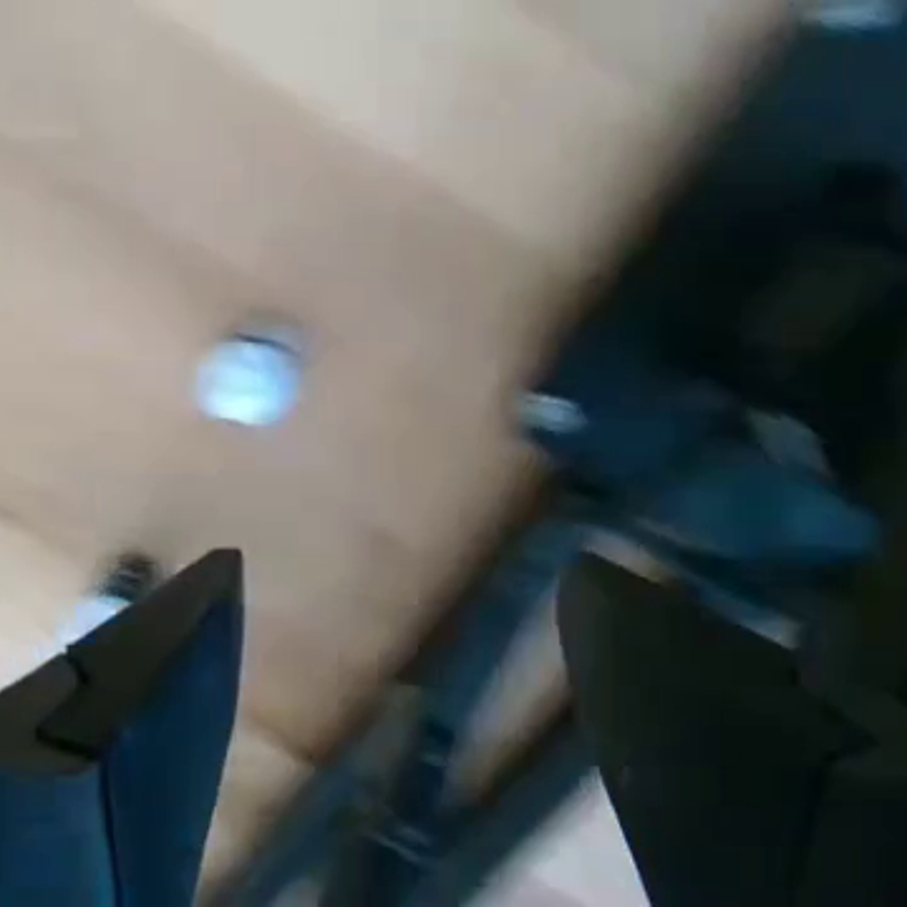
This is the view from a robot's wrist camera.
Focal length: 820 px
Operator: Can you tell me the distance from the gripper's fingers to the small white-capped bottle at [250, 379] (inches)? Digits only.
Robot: 3.9
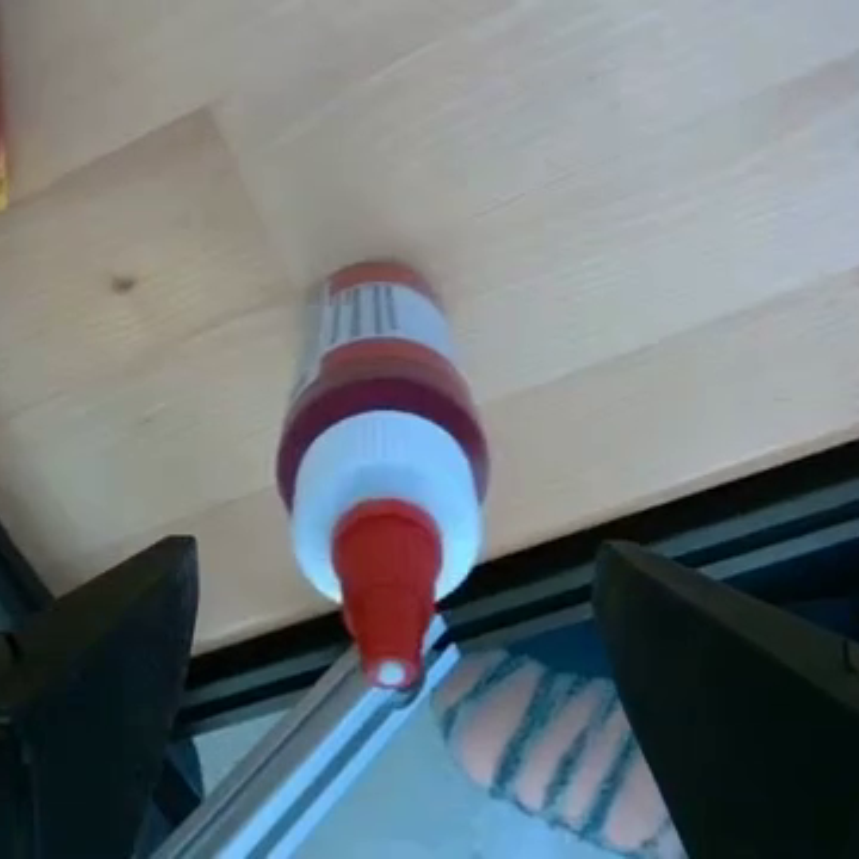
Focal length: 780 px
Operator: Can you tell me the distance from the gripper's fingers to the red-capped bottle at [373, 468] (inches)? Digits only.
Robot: 0.7
